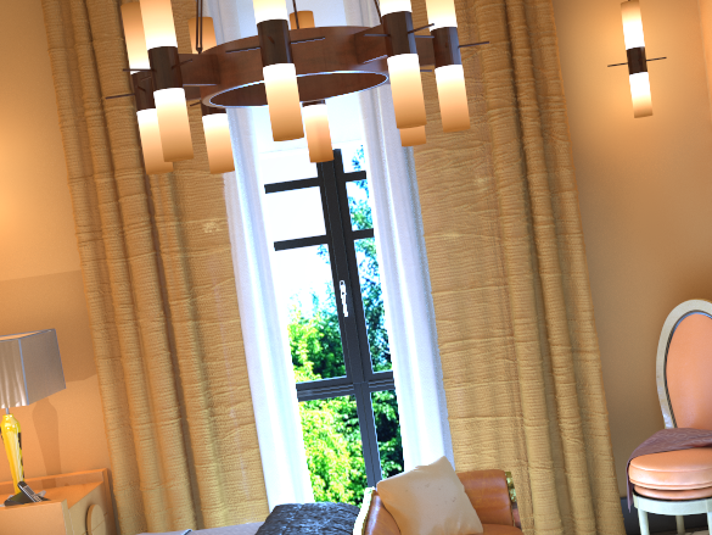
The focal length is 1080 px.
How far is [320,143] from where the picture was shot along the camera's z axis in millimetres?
3891

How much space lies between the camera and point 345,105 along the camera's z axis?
5552mm

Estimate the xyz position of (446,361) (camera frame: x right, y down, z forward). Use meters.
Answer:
(0.44, 0.46, 5.22)

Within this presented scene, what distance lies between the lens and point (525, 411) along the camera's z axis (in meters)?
5.13

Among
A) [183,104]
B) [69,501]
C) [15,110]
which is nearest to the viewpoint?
[183,104]

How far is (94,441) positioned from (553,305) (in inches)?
94.3

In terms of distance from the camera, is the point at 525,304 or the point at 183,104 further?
the point at 525,304

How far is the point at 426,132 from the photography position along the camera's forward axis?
516 cm

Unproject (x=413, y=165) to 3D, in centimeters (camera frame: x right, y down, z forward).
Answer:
(28, -50, 526)

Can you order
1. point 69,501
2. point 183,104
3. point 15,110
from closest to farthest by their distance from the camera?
point 183,104 < point 69,501 < point 15,110

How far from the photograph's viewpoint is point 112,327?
530 cm

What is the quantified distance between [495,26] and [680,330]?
1691 mm

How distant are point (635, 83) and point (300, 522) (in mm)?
2536

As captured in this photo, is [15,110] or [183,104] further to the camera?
[15,110]

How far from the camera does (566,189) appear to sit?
5085 millimetres

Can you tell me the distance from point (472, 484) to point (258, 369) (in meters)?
1.30

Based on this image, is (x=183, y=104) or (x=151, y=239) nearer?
(x=183, y=104)

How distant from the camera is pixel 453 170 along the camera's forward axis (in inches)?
203

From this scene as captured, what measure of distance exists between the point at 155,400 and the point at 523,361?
1.78 m

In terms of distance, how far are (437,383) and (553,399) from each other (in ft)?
1.86

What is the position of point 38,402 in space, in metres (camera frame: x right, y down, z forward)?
(-1.60, 0.68, 5.48)

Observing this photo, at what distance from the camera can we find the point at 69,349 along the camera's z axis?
546 centimetres

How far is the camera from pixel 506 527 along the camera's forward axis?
4437mm
